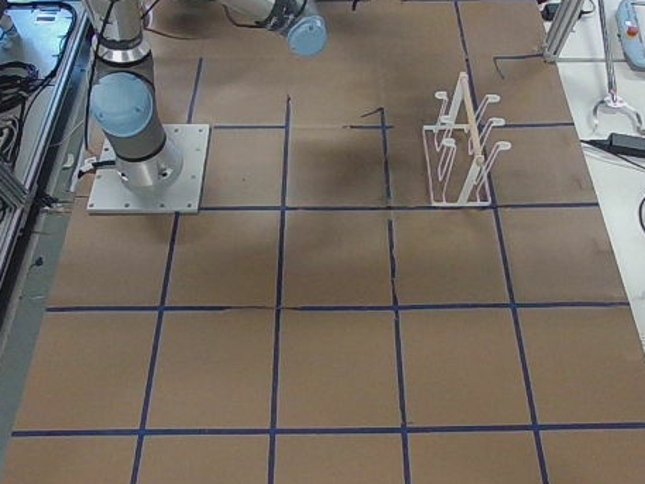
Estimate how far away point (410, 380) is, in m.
0.988
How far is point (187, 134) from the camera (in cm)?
127.4
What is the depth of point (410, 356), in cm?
101.0
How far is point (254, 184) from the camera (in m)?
1.216
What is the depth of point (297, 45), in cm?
96.8
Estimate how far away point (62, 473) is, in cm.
91.3
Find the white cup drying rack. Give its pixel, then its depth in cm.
(473, 158), 102.7 cm
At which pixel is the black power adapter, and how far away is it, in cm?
(637, 146), 133.9 cm
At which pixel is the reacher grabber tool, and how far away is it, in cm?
(613, 102), 141.2 cm
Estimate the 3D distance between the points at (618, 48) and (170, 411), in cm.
152.5
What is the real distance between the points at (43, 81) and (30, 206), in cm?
63.6
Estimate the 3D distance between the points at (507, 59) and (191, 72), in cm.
85.1
